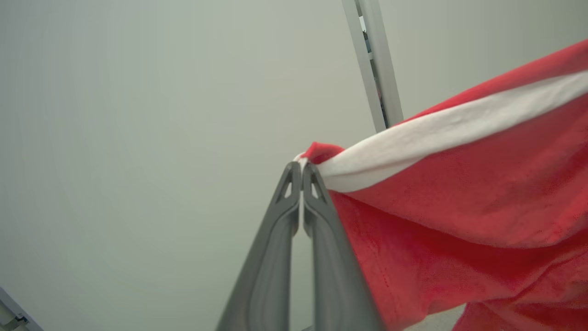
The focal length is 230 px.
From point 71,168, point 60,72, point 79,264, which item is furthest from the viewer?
point 79,264

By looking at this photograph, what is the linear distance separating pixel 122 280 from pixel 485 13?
1096 mm

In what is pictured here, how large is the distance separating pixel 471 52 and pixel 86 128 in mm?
893

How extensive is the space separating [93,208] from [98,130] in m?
0.174

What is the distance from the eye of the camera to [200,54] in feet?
1.536

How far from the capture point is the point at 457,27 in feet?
1.714

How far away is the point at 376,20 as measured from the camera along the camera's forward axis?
47.4cm

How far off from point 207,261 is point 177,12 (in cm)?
55.8

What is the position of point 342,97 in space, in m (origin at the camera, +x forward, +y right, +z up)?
(0.524, 0.115, 0.147)

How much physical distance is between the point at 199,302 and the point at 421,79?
2.564 feet

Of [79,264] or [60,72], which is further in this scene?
[79,264]

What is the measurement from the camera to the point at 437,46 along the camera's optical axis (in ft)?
1.716

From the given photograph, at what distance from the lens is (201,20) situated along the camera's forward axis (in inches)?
17.85

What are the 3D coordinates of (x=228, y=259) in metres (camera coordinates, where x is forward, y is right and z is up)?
(0.558, -0.161, -0.247)

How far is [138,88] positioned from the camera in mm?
458

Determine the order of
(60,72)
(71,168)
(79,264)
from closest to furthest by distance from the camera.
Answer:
(60,72)
(71,168)
(79,264)

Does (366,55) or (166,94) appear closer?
(166,94)

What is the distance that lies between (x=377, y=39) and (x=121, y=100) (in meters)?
0.565

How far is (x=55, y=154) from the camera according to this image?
44.8 cm

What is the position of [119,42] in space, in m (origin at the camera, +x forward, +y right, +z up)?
(0.436, -0.347, 0.236)

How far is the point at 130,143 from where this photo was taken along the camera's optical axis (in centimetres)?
47.1

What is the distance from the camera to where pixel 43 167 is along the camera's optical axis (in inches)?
17.62
